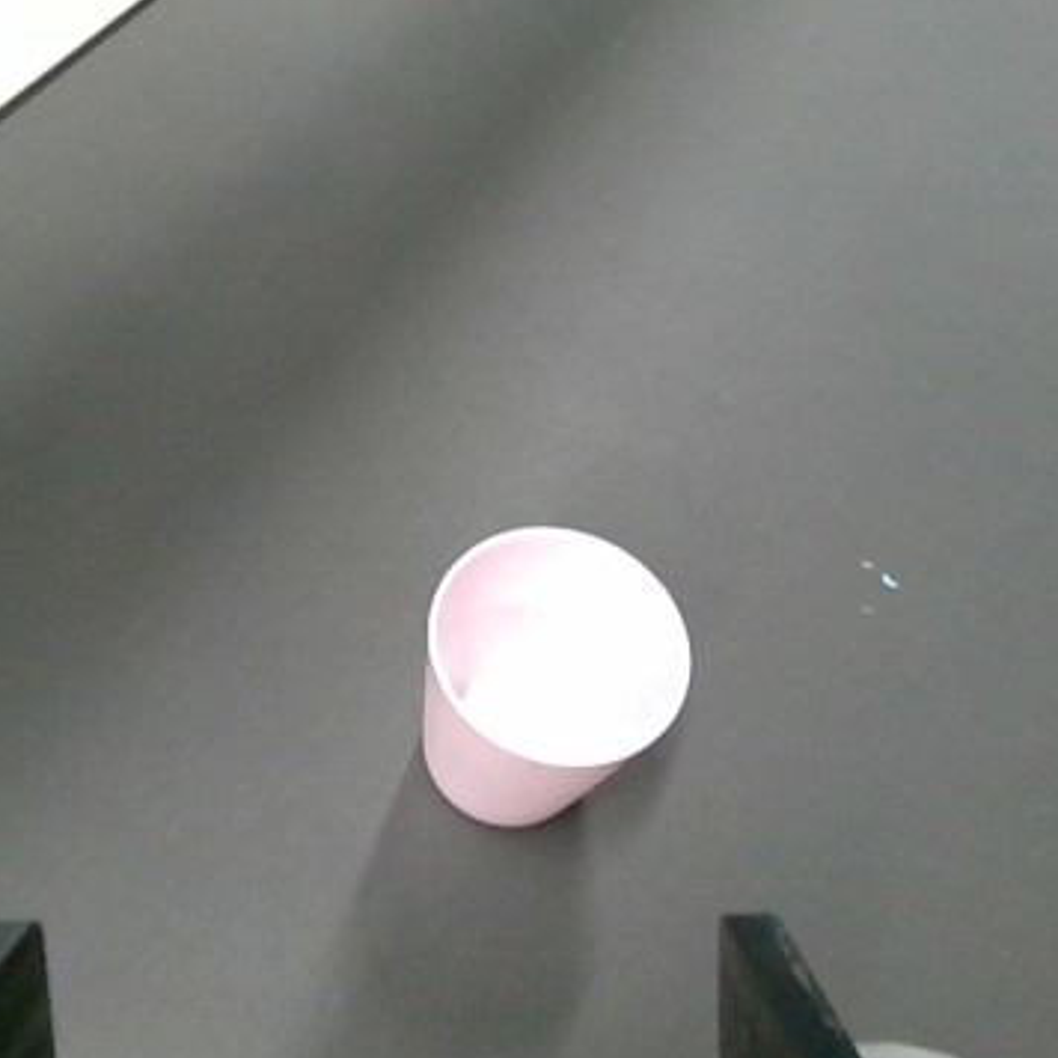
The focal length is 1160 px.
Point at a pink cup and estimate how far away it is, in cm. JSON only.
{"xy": [551, 679], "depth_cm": 39.7}
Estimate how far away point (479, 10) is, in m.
0.62
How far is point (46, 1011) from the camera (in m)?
0.15
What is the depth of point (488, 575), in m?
0.35
